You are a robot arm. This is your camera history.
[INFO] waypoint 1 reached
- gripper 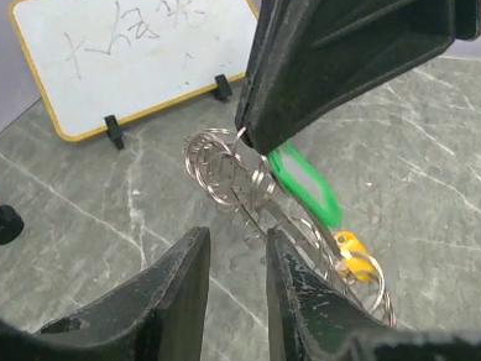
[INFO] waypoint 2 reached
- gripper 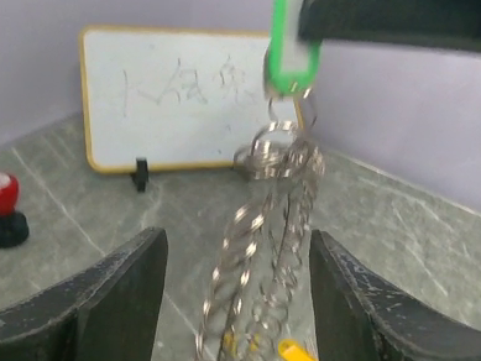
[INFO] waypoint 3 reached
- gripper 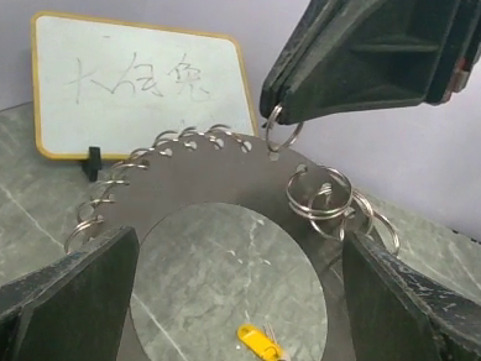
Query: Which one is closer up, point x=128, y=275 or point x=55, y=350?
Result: point x=55, y=350
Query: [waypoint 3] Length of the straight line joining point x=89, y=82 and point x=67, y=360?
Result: roughly 57.7 centimetres
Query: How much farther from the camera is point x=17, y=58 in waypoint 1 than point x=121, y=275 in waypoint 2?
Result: 59.4 centimetres
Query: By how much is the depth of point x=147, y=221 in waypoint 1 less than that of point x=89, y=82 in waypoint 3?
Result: 12.7 centimetres
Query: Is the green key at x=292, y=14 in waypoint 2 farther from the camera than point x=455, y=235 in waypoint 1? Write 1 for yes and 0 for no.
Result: 0
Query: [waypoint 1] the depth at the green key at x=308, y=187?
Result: roughly 16.7 centimetres
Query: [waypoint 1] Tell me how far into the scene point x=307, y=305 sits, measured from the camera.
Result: roughly 8.5 centimetres
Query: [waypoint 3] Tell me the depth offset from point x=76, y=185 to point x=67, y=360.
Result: roughly -48.2 centimetres
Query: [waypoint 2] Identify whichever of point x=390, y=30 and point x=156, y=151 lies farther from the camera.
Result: point x=156, y=151
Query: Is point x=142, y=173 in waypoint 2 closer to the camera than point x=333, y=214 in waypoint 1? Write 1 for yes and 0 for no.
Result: 0
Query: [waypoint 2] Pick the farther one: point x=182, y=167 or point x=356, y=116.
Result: point x=356, y=116
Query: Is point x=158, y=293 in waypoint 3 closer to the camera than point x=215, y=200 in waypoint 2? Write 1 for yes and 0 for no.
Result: 1
